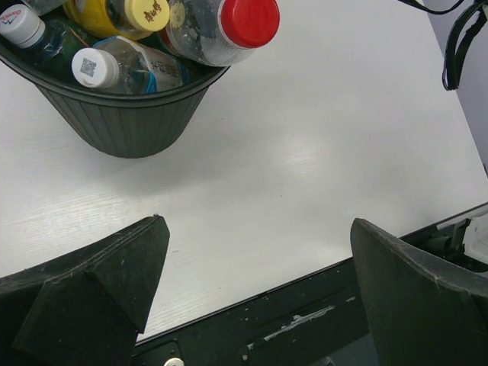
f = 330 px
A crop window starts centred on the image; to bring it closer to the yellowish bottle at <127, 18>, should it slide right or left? Left.
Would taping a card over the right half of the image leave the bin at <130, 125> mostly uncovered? Yes.
